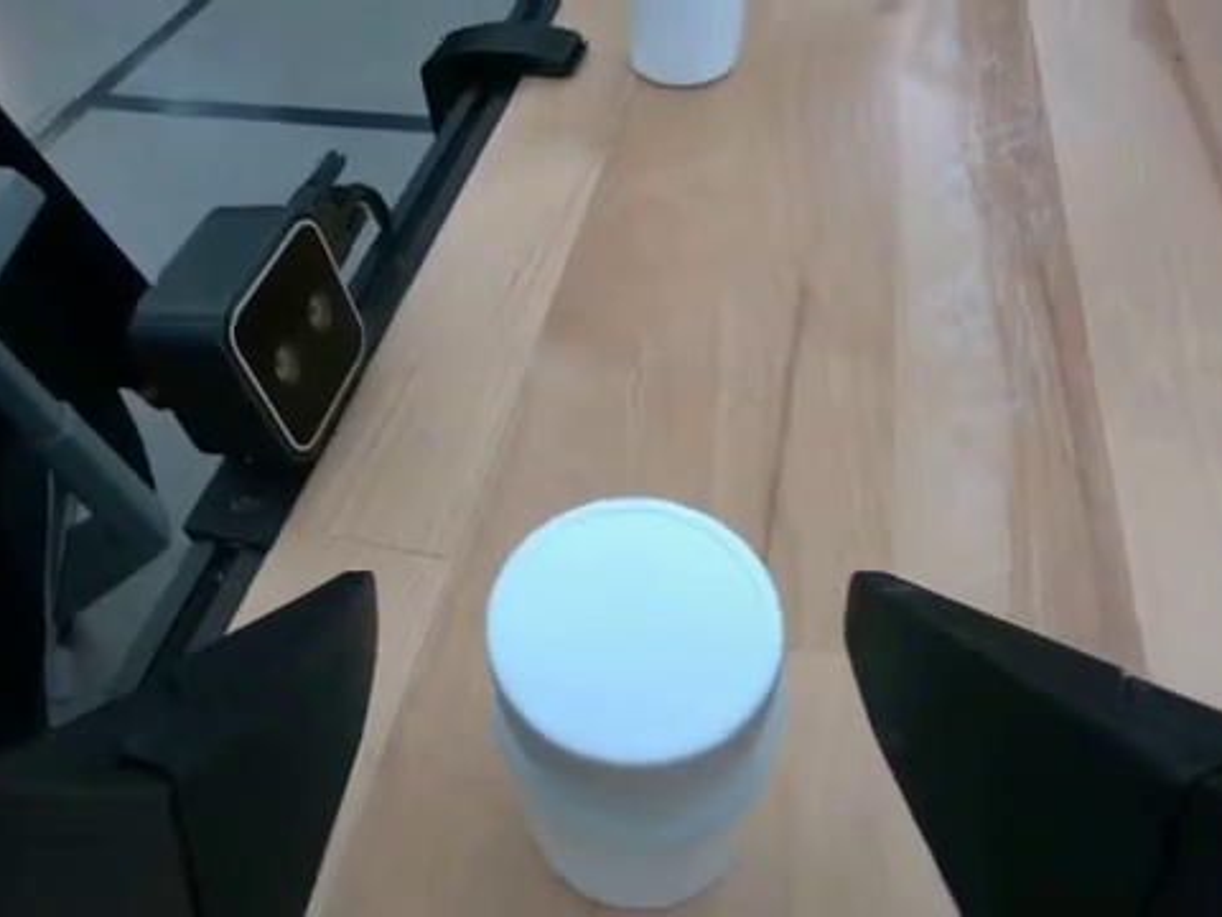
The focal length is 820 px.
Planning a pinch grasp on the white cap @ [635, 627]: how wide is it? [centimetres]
Probably around 4 cm.
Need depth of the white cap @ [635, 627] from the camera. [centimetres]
Estimated at 10 cm.
